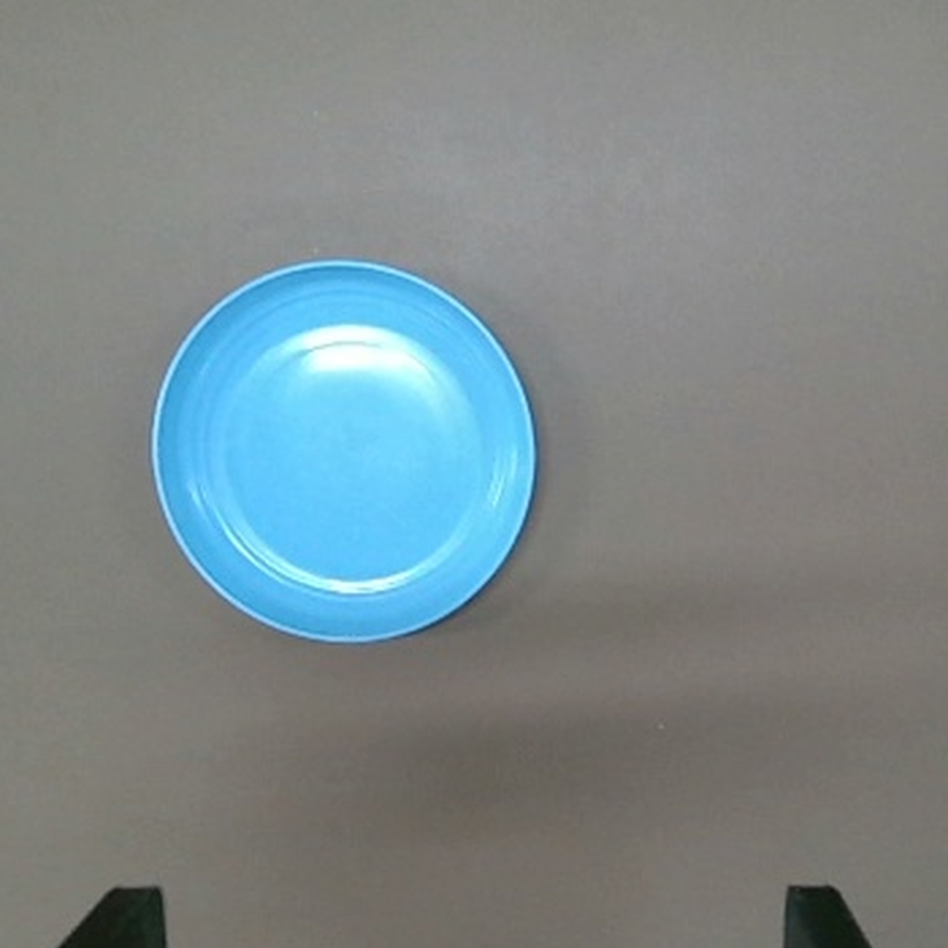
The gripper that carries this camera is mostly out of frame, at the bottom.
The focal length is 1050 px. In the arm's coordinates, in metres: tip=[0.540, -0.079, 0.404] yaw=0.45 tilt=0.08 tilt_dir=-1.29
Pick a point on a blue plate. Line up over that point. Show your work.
Blue plate: pixel (339, 434)
Going straight down, the gripper lands at: (536, 502)
Offset right in the image ≈ -0.104 m
Offset up in the image ≈ 0.039 m
Image right, in the arm's axes = (cos(yaw), sin(yaw)) = (cos(0.45), sin(0.45)) = (0.900, 0.435)
Image up, in the arm's axes = (-sin(yaw), cos(yaw)) = (-0.435, 0.900)
Move = offset right × image right + offset up × image up = -0.104 × (0.900, 0.435) + 0.039 × (-0.435, 0.900) = (-0.111, -0.010) m
Goal = tip + move = (0.540, -0.079) + (-0.111, -0.010) = (0.429, -0.089) m
Length of the move = √((-0.111)² + (-0.010)²) = 0.111 m
Lined up before moving (within 0.02 m)? 0.111 ≥ 0.02, so no
